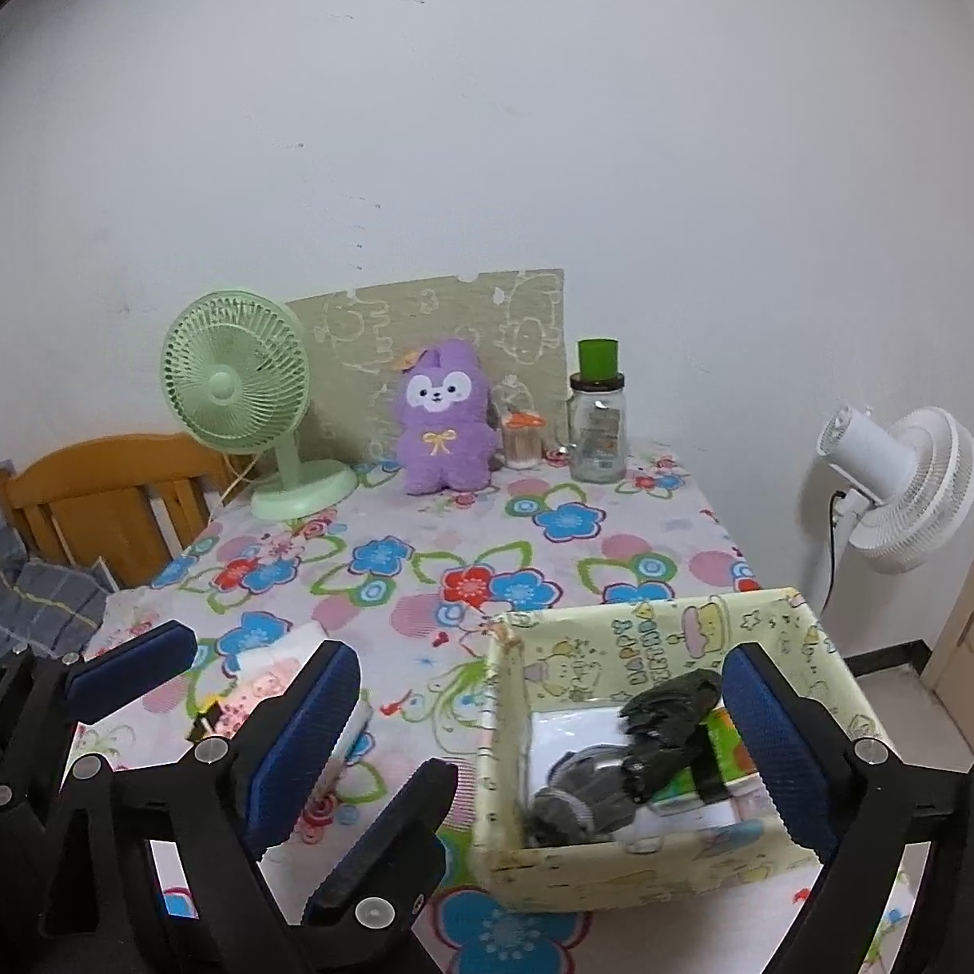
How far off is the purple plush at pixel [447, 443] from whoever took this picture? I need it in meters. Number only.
0.633

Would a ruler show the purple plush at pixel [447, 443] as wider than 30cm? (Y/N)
N.

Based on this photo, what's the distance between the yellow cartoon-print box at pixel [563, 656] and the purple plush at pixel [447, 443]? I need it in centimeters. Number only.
40.7

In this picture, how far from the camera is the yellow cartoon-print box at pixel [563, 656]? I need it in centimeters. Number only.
29.3

